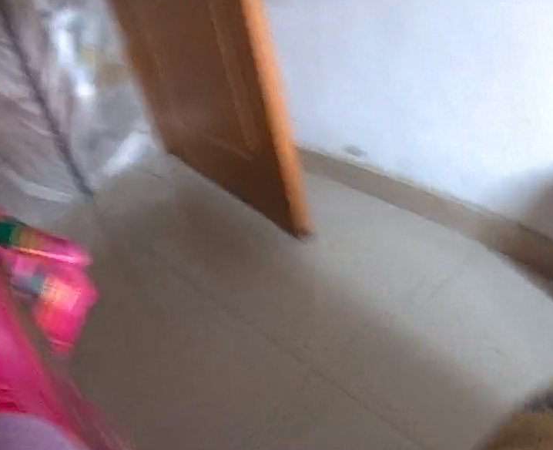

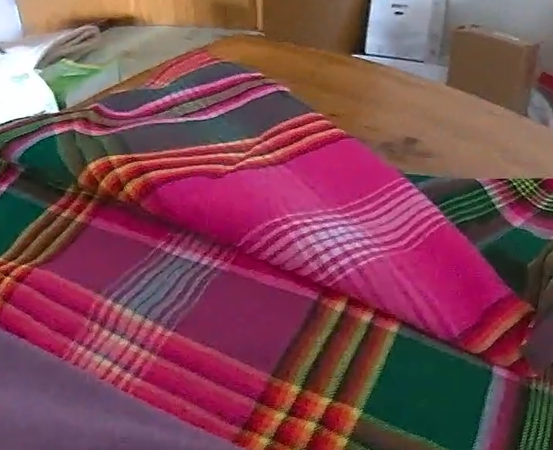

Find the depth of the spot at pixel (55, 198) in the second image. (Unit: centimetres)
22.4

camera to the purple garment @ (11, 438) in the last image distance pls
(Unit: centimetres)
11.9

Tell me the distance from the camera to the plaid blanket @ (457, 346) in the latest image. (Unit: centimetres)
15.2

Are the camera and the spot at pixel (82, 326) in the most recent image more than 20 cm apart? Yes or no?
No.

